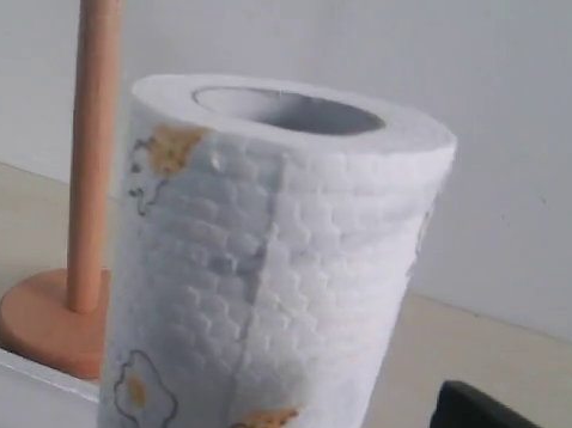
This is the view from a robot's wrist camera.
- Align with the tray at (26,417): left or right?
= left
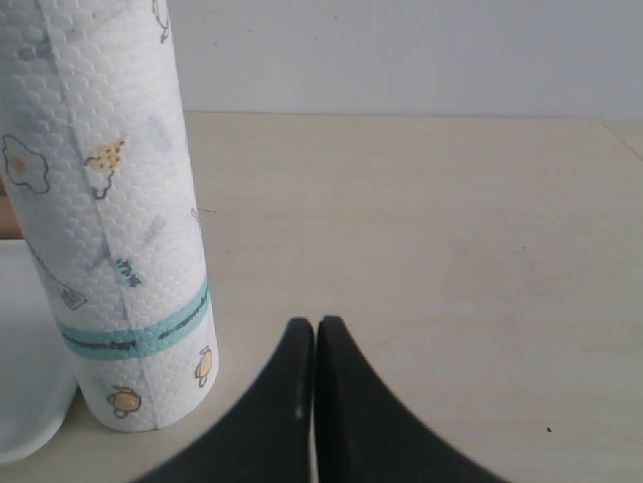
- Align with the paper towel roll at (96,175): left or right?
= left
